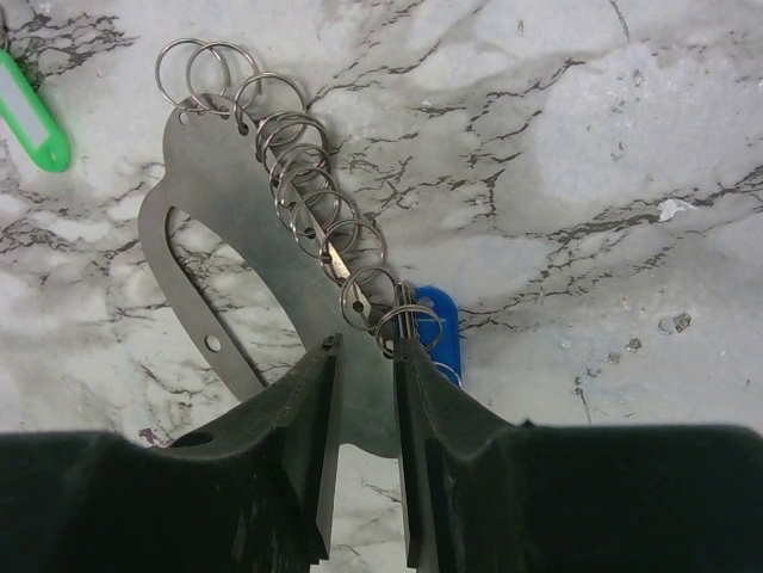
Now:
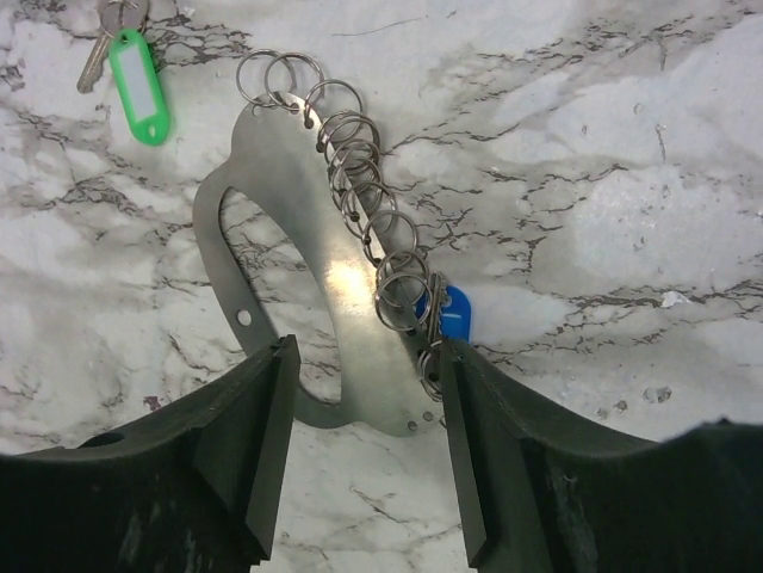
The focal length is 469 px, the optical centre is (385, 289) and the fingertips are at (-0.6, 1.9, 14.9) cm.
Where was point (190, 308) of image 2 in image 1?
[152, 334]
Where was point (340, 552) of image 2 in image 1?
[370, 546]
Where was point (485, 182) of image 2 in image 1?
[419, 121]
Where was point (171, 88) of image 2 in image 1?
[57, 103]
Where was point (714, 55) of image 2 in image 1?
out of view
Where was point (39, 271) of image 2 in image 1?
[2, 328]
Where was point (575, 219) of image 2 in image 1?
[533, 139]
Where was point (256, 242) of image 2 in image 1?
[195, 251]
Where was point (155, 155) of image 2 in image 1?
[67, 182]
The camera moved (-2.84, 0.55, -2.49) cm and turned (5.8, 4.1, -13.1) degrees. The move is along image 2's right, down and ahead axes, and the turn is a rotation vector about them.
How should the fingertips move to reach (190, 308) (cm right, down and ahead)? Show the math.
In image 1: (152, 334)
Lens distortion: small
Without the rotation = (152, 334) rotated by (-5.8, -4.1, 13.1) degrees = (96, 324)
Disparity in x = 96 - 190 = -94 px
Pixels from centre = 96 - 385 = -289 px
Depth = (focal length * move right - pixels from centre * move ahead) / disparity = (469 * (-2.84) - (-289) * (-2.49)) / (-94) = (-1331.96 - 719.61) / (-94) = -2051.57 / (-94) = 21.8 cm
Right of the camera = (x - centre x) * depth / focal length = (190 - 385) * 21.8 / 469 = -9.1 cm
Down from the camera = (y - centre y) * depth / focal length = (308 - 289) * 21.8 / 469 = 0.9 cm
From the fingertips = (right, down, depth) - fingertips = (-9.1, 0.9, 21.8) - (-0.6, 1.9, 14.9) = (-8.5, -1.0, 6.9) cm
If I closed now, would that point be between the fingertips? no
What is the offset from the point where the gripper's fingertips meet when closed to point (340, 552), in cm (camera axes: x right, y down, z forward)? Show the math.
In image 1: (370, 546)
Lens distortion: small
Without the rotation = (370, 546) rotated by (-5.8, -4.1, 13.1) degrees = (267, 599)
Disparity in x = 267 - 340 = -73 px
Pixels from centre = 267 - 385 = -118 px
Depth = (focal length * move right - pixels from centre * move ahead) / disparity = (469 * (-2.84) - (-118) * (-2.49)) / (-73) = (-1331.96 - 293.82) / (-73) = -1625.78 / (-73) = 22.3 cm
Right of the camera = (x - centre x) * depth / focal length = (340 - 385) * 22.3 / 469 = -2.1 cm
Down from the camera = (y - centre y) * depth / focal length = (552 - 289) * 22.3 / 469 = 12.5 cm
From the fingertips = (right, down, depth) - fingertips = (-2.1, 12.5, 22.3) - (-0.6, 1.9, 14.9) = (-1.5, 10.6, 7.4) cm
If I closed now, would that point be between the fingertips? no
